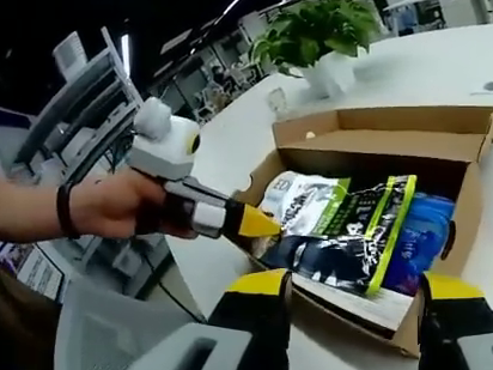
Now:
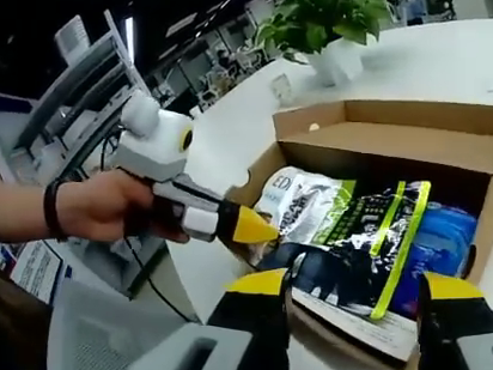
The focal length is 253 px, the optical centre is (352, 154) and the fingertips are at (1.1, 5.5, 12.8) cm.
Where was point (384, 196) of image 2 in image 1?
[376, 190]
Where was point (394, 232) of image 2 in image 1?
[385, 219]
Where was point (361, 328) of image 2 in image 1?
[356, 304]
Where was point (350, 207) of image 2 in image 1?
[345, 201]
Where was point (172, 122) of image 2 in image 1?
[182, 126]
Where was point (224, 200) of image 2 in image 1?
[230, 199]
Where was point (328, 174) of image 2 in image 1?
[324, 174]
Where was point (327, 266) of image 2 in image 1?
[325, 252]
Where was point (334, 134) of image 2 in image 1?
[329, 140]
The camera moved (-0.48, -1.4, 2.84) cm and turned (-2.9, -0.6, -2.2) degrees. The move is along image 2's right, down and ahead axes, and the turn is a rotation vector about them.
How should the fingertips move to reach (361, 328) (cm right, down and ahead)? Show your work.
Same point in image 1: (356, 304)
Lens distortion: too large to triangulate
Depth ≈ 13.8 cm
Right of the camera ≈ 0.6 cm
Down from the camera ≈ 11.5 cm
From the fingertips = (right, down, depth) − fingertips = (0.6, 11.5, 13.8) − (1.1, 5.5, 12.8) = (-0.5, 6.0, 1.0) cm
Between the fingers? no
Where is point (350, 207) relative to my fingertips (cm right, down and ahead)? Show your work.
Same point in image 1: (345, 201)
Lens distortion: small
Corrected for the turn = (345, 201) rotated by (2.9, 0.6, 2.2) degrees = (346, 188)
Disparity in y = 188 − 207 = -19 px
Pixels from centre = 188 − 154 = 34 px
Depth = (focal length × move down − pixels from centre × move ahead) ÷ disparity = (253 × (-1.4) − 34 × 2.84) ÷ (-19) = (-354.2 − 96.56) ÷ (-19) = -450.76 ÷ (-19) = 23.7 cm
Right of the camera = (x − centre x) × depth ÷ focal length = (350 − 352) × 23.7 ÷ 253 = -0.2 cm
Down from the camera = (y − centre y) × depth ÷ focal length = (207 − 154) × 23.7 ÷ 253 = 5.0 cm
From the fingertips = (right, down, depth) − fingertips = (-0.2, 5.0, 23.7) − (1.1, 5.5, 12.8) = (-1.3, -0.5, 10.9) cm
Between the fingers? no
